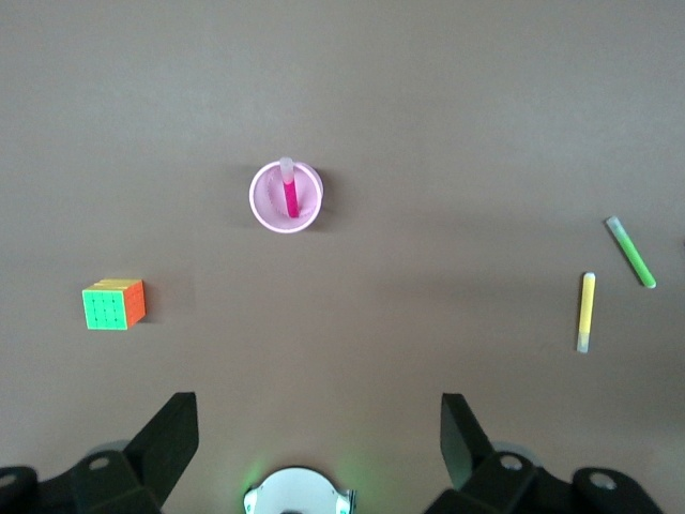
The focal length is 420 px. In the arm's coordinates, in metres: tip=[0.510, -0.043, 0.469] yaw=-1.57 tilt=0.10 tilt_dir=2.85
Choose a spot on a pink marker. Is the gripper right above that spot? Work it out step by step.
Pink marker: at (286, 163)
Spot straight below the gripper: (347, 246)
Gap right in the picture ≈ -0.068 m
Gap up in the picture ≈ 0.119 m
Picture right, in the arm's axes = (cos(yaw), sin(yaw)) = (cos(-1.57), sin(-1.57)) = (0.001, -1.000)
Picture up, in the arm's axes = (-sin(yaw), cos(yaw)) = (1.000, 0.001)
Move = gap right × picture right + gap up × picture up = -0.068 × (0.001, -1.000) + 0.119 × (1.000, 0.001) = (0.119, 0.068) m
New position = tip + move = (0.510, -0.043) + (0.119, 0.068) = (0.629, 0.025) m
Length of the move = √(0.119² + 0.068²) = 0.137 m
Lined up (within 0.02 m)? 0.137 ≥ 0.02, so no
